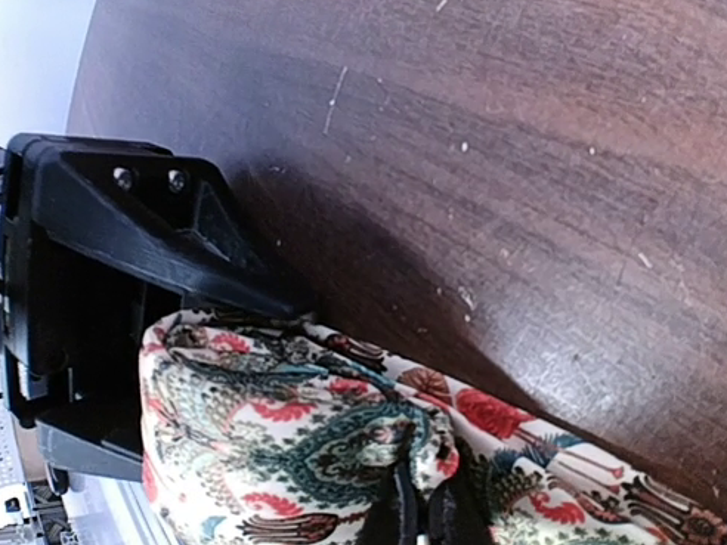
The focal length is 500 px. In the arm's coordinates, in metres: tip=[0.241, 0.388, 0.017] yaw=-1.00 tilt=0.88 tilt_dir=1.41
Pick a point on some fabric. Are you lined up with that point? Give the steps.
Fabric: pixel (277, 423)
Where the gripper would land if lowered straight down: (425, 485)
Error right in the picture ≈ -0.008 m
Error up in the picture ≈ 0.017 m
Picture right, in the arm's axes = (cos(yaw), sin(yaw)) = (cos(-1.00), sin(-1.00)) = (0.540, -0.841)
Picture up, in the arm's axes = (-sin(yaw), cos(yaw)) = (0.841, 0.540)
Move = error right × picture right + error up × picture up = -0.008 × (0.540, -0.841) + 0.017 × (0.841, 0.540) = (0.010, 0.016) m
Goal = tip + move = (0.241, 0.388) + (0.010, 0.016) = (0.251, 0.404) m
Length of the move = √(0.010² + 0.016²) = 0.019 m
Lined up (within 0.02 m)? 0.019 < 0.02, so yes
